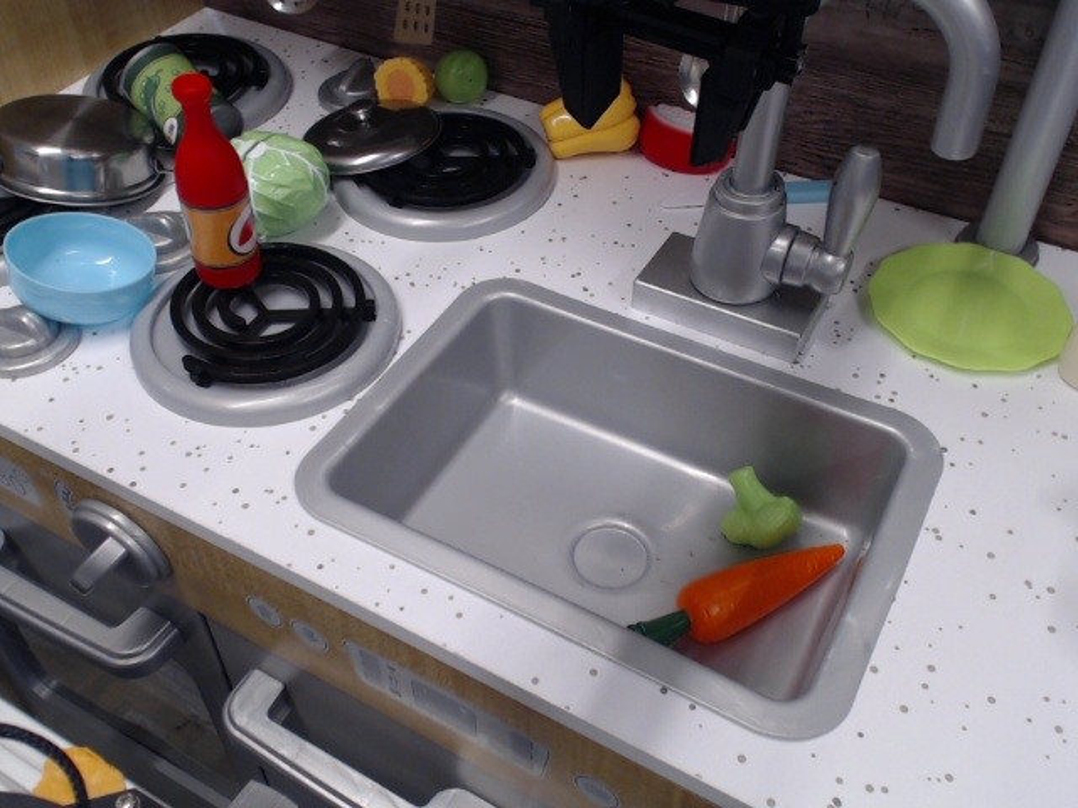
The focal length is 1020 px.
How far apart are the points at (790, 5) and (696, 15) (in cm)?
3.9
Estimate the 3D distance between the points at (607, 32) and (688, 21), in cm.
4.0
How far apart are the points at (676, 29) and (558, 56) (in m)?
0.05
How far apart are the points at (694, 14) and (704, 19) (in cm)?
0.4
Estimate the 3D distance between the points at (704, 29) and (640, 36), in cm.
2.4
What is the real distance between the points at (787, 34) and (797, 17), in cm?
0.9
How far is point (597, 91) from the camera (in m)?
0.39
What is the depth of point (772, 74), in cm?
34.0
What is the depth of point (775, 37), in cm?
34.0
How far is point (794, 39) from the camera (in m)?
0.33
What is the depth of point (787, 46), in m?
0.33
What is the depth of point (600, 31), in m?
0.37
